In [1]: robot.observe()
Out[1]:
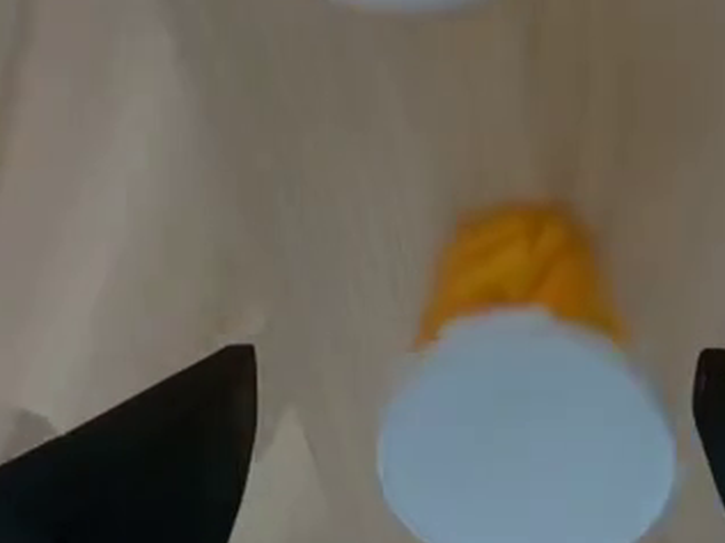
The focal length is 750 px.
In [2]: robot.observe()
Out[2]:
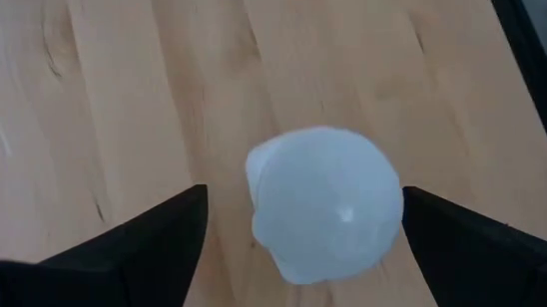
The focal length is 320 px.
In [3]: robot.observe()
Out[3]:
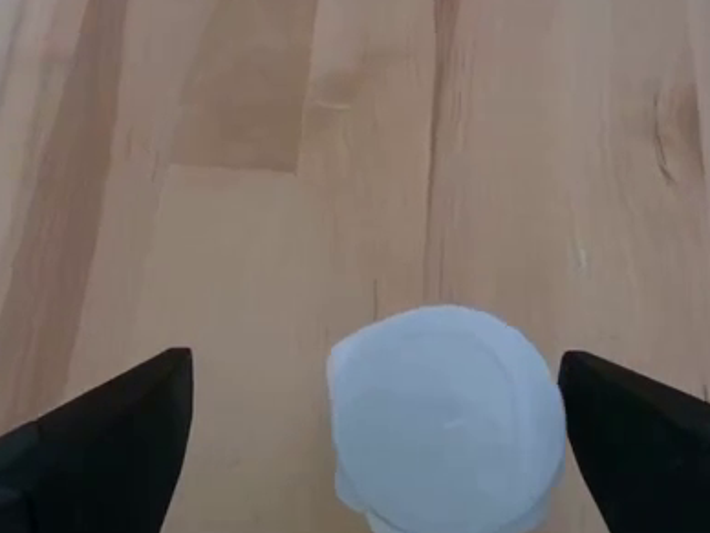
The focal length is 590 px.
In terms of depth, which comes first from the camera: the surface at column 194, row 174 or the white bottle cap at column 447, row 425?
The white bottle cap at column 447, row 425.

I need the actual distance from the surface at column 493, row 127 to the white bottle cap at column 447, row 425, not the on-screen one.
14.1 cm.

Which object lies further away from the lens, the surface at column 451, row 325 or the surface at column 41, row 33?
The surface at column 41, row 33.

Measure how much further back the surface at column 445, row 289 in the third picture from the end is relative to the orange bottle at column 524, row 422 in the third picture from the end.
4.7 cm.

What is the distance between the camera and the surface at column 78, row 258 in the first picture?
24.1 cm.

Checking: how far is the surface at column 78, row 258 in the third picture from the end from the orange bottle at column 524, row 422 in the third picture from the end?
17.7 cm.

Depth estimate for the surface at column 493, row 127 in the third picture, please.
21.1 cm.

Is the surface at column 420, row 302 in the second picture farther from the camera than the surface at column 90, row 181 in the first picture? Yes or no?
No.

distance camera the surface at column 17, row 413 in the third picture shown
18.1 cm.

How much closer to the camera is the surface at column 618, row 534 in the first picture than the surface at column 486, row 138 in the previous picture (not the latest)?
6.9 cm.

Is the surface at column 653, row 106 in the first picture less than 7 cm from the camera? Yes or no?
No.

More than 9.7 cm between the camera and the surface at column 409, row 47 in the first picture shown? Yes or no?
Yes.

